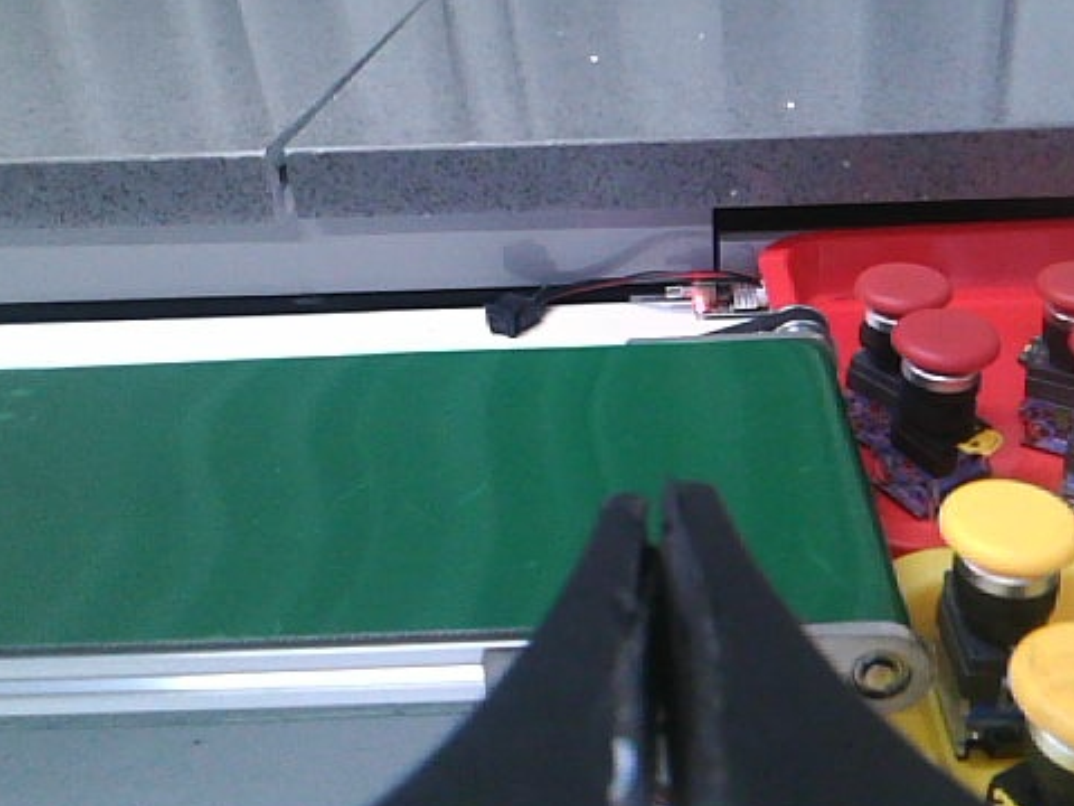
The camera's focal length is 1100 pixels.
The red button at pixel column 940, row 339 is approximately 0.037 m in width.
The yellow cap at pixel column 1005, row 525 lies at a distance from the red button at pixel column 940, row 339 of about 0.105 m.
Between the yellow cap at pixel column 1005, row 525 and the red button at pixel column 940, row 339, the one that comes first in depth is the yellow cap.
